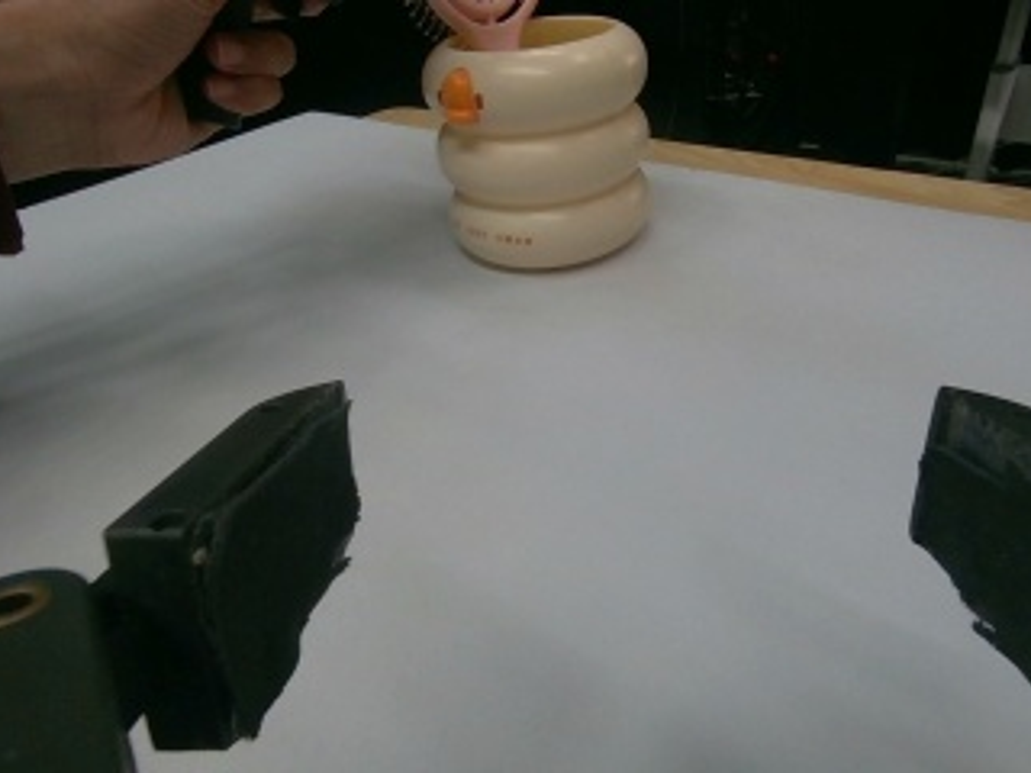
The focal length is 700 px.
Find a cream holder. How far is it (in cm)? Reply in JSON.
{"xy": [542, 143], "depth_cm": 30.1}
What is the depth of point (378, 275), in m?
0.35
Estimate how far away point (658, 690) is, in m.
0.16
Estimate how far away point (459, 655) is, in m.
0.17
